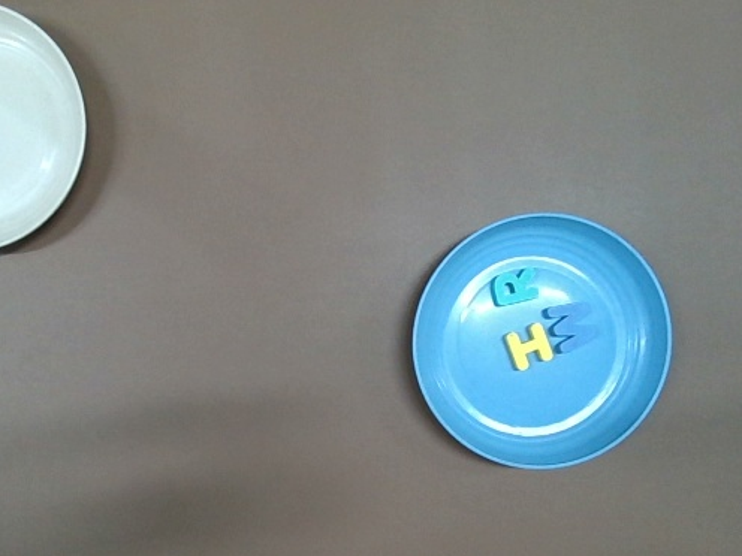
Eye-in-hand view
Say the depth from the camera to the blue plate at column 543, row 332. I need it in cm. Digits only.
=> 46.0
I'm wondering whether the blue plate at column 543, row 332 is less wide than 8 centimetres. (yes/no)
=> No
